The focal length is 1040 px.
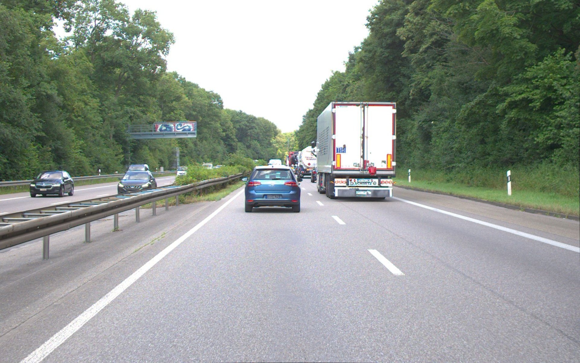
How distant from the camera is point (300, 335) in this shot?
9.17 m

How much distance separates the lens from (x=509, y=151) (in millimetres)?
54093

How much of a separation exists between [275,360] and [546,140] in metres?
38.5

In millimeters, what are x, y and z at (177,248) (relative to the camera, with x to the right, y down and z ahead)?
(-1917, 1221, 17992)

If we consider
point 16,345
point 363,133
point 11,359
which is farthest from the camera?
point 363,133

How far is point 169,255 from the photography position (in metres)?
16.7

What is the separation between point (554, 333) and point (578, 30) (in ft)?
136

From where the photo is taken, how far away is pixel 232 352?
27.3 feet

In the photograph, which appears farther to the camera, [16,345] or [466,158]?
[466,158]

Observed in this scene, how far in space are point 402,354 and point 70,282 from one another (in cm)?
629

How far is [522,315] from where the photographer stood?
10473 mm

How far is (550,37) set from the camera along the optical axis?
155 ft

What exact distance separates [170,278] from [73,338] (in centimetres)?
458

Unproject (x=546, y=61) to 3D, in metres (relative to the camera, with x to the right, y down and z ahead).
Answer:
(11.34, -5.05, 45.37)

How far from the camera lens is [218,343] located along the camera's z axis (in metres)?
8.74

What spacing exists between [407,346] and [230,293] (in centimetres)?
380

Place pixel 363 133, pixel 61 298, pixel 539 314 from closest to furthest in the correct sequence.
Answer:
1. pixel 539 314
2. pixel 61 298
3. pixel 363 133

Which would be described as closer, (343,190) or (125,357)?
(125,357)

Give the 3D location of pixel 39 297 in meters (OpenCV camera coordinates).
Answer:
(-2.91, 1.38, 12.10)

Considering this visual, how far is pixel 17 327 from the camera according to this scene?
31.8 ft

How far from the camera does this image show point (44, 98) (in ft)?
250

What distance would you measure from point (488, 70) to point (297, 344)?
146ft

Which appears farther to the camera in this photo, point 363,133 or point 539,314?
point 363,133
